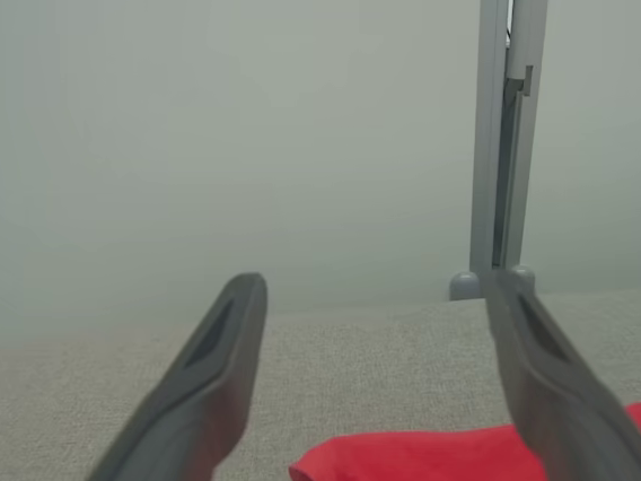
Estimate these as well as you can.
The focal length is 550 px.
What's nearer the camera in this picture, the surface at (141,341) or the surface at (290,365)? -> The surface at (290,365).
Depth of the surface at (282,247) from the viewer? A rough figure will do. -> About 726 millimetres.
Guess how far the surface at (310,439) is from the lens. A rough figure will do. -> About 307 millimetres.
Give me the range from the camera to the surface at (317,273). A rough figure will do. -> About 739 millimetres.
